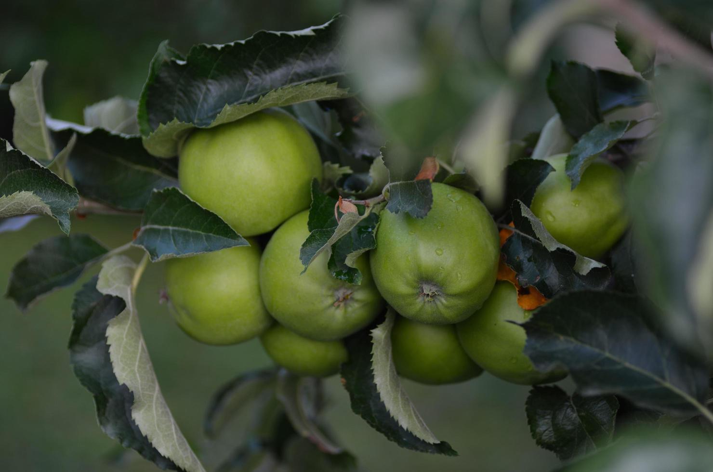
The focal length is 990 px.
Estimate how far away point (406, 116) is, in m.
0.301
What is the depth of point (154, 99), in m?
0.490
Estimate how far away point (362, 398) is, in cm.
48.5
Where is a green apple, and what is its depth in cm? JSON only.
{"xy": [251, 170], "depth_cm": 47.6}
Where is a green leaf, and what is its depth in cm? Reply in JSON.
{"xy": [237, 82], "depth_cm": 47.9}
